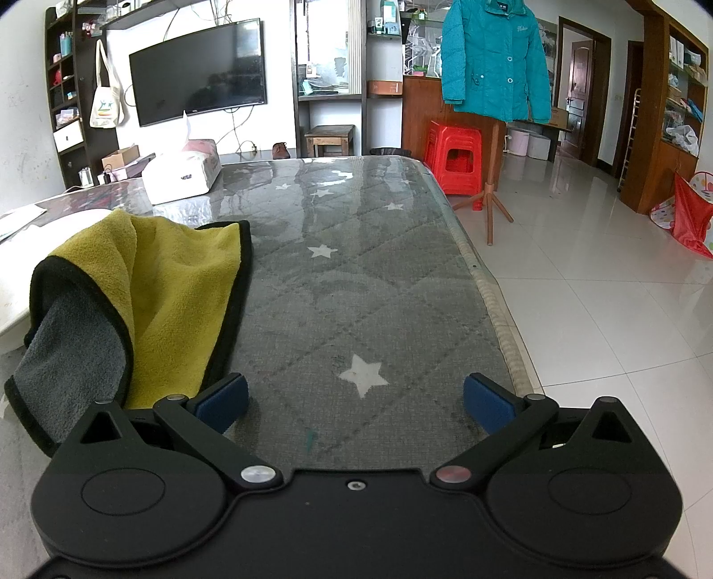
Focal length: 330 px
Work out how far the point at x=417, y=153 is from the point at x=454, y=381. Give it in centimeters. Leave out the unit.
222.0
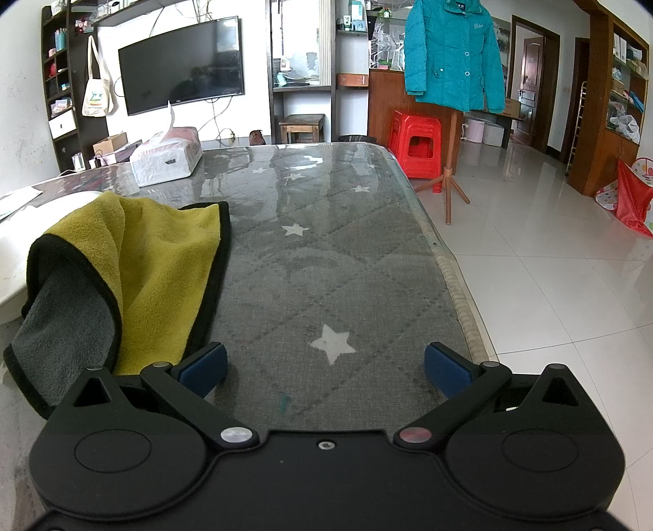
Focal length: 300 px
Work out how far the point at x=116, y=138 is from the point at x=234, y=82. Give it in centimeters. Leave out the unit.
111.9
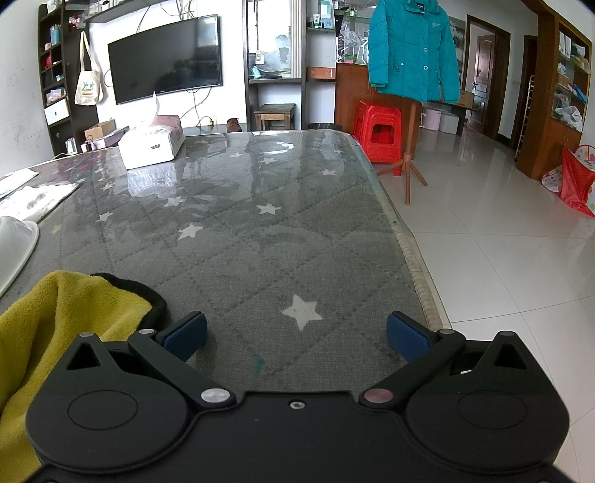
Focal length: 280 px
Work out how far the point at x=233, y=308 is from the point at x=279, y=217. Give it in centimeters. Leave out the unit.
11.1
